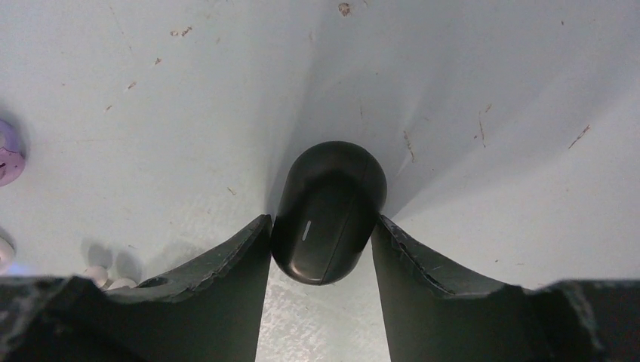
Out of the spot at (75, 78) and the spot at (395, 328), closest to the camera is the spot at (395, 328).
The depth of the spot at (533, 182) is 14 cm.
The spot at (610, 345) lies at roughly 3 cm from the camera.
